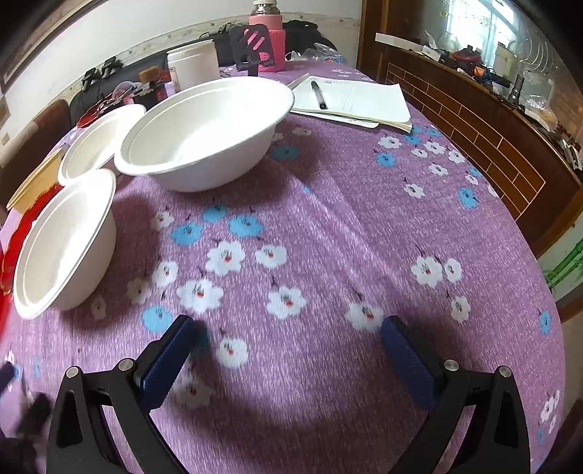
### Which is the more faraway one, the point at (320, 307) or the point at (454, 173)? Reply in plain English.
Checking the point at (320, 307) against the point at (454, 173), the farther from the camera turns out to be the point at (454, 173).

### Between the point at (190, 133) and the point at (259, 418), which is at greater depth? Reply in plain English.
Ranking the point at (190, 133) and the point at (259, 418) by depth, the farther comes out as the point at (190, 133).

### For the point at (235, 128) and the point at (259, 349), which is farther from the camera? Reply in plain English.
Of the point at (235, 128) and the point at (259, 349), the camera is farther from the point at (235, 128).

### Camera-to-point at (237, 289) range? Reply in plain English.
Judging by eye, the point at (237, 289) is 12.6 cm from the camera.

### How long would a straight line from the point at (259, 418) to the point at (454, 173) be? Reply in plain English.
The actual distance between the point at (259, 418) and the point at (454, 173) is close to 26.7 cm.

